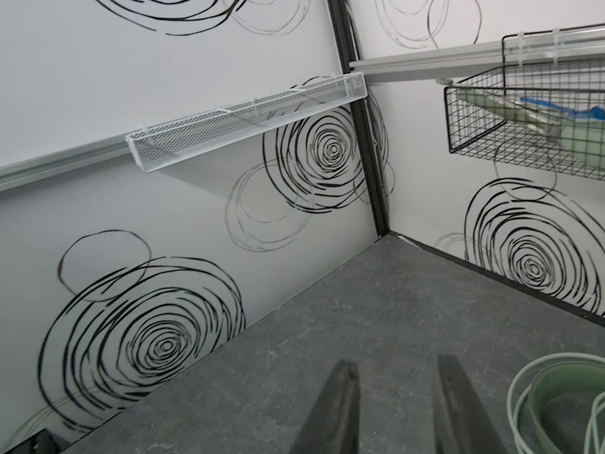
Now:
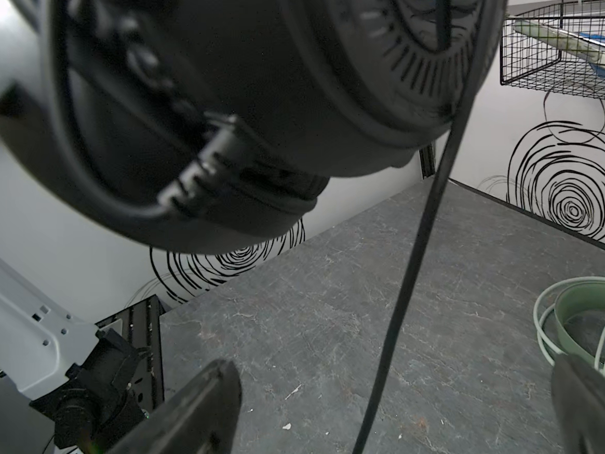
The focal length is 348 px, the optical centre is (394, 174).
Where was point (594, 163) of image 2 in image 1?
[550, 219]
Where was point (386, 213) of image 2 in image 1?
[338, 286]
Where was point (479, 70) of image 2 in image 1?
moved
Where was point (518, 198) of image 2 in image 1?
[476, 257]
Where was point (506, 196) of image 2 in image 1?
[464, 255]
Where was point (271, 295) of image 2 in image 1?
[199, 412]
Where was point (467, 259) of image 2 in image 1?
[429, 337]
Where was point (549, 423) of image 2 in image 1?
out of view
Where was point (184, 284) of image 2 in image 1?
[88, 407]
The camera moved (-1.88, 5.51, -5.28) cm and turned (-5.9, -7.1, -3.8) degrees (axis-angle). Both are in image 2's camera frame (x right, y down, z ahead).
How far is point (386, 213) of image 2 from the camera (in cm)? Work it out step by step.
In image 1: (338, 286)
Lens distortion: small, but non-square pixels can throw off triangulation
Depth by eye ≈ 85.0 cm
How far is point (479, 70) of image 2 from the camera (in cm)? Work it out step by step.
In image 1: it moved, so can't triangulate
Depth by eye ≈ 9.7 cm
